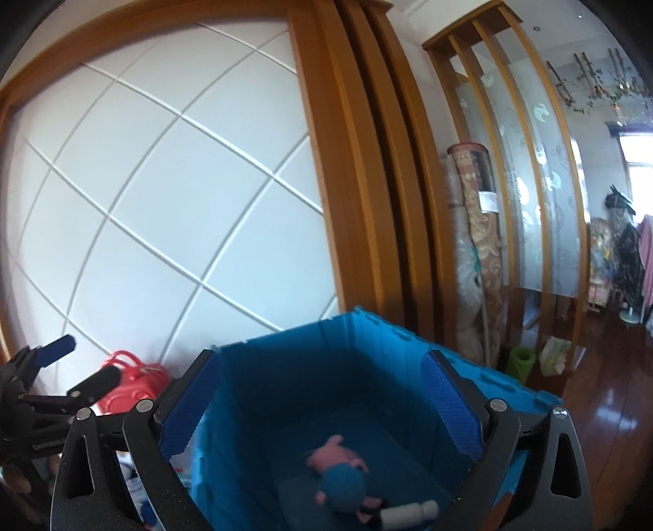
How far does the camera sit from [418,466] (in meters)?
0.41

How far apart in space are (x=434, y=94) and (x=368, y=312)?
1283 millimetres

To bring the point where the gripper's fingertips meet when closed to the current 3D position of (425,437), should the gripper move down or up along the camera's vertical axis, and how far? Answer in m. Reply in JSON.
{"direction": "down", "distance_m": 0.286}

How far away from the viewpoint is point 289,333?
0.63 m

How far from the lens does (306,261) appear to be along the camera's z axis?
33.84 inches

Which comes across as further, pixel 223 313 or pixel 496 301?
pixel 496 301

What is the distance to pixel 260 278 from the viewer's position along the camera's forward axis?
813 millimetres

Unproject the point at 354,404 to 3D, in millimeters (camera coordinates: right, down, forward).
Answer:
(99, 382, 696)

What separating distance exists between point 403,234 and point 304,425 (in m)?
0.69

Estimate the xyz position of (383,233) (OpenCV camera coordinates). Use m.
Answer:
(0.198, -0.144, 0.775)

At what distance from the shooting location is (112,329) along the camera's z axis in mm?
638

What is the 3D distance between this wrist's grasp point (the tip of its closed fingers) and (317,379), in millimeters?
585

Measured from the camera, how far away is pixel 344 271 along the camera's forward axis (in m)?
0.79

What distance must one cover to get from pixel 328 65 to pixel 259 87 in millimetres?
267

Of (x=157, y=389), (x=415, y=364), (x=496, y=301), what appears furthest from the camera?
(x=496, y=301)

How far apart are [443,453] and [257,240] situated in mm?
775

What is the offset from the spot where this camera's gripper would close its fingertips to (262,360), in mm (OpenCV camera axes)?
(-152, 172, 480)

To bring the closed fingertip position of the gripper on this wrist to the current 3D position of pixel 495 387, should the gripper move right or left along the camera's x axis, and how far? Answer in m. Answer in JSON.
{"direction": "right", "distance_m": 0.235}

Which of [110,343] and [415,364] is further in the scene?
[110,343]

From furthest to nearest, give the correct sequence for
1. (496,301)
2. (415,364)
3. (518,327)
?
(518,327) → (496,301) → (415,364)

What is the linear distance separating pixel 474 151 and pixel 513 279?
665mm

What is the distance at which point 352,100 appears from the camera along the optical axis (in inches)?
26.96

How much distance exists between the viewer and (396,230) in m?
0.83

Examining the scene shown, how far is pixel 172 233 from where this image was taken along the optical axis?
2.275 feet

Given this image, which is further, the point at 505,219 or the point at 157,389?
the point at 505,219

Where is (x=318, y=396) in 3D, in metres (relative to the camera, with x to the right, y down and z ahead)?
(-0.008, 0.337, 0.666)

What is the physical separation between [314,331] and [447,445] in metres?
0.43
